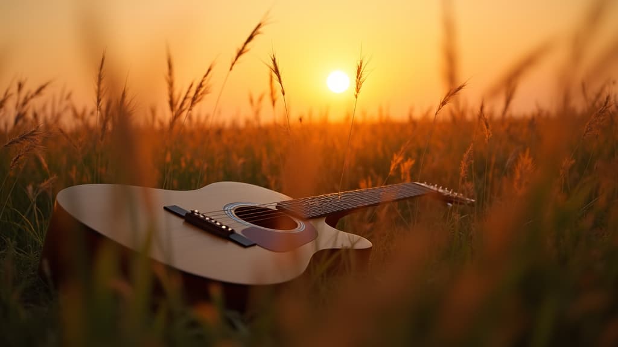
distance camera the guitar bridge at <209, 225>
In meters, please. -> 1.178 m
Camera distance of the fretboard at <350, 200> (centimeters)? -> 142.5 cm
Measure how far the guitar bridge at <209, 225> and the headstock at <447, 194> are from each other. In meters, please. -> 0.536 m
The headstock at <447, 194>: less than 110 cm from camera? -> No
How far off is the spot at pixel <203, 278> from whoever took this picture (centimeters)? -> 101.3 cm
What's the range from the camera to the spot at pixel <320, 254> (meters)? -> 1.177 m
